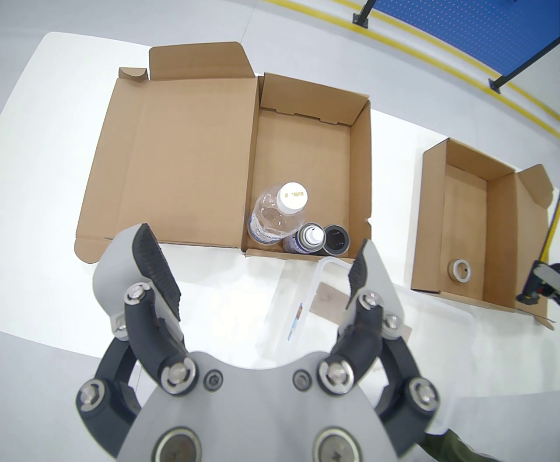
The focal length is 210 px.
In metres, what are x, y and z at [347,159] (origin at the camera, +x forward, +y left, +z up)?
(0.438, -0.173, 0.158)

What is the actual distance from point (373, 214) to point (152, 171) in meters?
0.430

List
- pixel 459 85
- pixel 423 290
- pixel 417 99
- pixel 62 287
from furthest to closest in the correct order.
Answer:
pixel 459 85 → pixel 417 99 → pixel 423 290 → pixel 62 287

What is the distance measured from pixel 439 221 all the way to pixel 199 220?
43.8 cm

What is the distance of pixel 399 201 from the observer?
448 mm

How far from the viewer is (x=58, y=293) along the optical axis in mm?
328

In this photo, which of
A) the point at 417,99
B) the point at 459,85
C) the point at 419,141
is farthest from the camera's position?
the point at 459,85

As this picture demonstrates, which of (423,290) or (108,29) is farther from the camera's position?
(108,29)

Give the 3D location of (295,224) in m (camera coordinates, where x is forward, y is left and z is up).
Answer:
(0.249, -0.036, 0.011)

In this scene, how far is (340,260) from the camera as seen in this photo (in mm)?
334

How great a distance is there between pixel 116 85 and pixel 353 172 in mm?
492

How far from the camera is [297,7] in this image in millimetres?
1522

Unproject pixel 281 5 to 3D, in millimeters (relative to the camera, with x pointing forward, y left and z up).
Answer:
(1511, -126, 1782)

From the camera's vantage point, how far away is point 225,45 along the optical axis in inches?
13.29

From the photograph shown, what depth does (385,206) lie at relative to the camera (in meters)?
0.442

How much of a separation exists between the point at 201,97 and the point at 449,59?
8.491 ft

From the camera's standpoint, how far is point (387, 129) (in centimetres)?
47.0

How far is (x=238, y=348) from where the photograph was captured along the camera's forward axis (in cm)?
35.9

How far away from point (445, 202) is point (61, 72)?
871 mm

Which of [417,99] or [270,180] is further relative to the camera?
[417,99]

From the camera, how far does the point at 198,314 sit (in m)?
0.357

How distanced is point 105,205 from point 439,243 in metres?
0.592

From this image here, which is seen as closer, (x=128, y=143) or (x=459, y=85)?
(x=128, y=143)
